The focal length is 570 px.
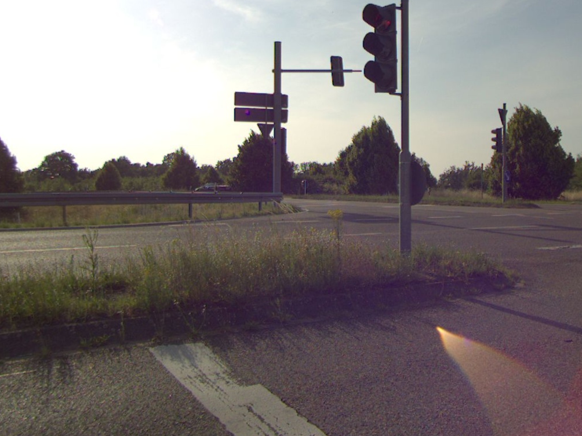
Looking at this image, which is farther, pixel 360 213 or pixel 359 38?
pixel 360 213

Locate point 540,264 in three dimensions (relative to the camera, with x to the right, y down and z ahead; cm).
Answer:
(391, 70, 891)

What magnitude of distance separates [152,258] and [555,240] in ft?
30.2

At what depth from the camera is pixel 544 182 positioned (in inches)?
1794

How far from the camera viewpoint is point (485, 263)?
7872 mm

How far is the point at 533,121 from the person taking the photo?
149ft

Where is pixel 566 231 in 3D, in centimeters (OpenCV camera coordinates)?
(676, 31, 1391)

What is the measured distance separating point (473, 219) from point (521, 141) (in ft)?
105

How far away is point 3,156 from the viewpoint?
55.0m

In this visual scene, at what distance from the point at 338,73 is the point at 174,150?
5320 centimetres

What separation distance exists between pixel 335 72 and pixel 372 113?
102 ft

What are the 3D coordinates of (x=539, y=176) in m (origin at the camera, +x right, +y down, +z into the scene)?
(20.03, -3.20, 45.21)

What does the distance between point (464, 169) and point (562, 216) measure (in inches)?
2129

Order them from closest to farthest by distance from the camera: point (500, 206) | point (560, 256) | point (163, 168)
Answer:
point (560, 256) < point (500, 206) < point (163, 168)

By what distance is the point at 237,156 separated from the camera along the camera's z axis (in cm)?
6523

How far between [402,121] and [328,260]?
7.29 ft

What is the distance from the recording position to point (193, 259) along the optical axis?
618 cm

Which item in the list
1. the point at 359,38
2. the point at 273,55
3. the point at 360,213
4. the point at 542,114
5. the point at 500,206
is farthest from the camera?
the point at 542,114

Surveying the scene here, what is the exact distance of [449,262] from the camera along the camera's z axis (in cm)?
769

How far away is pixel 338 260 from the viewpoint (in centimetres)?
699

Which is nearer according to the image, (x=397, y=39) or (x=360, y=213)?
(x=397, y=39)

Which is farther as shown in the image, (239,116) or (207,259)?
(239,116)

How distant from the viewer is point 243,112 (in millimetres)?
25632
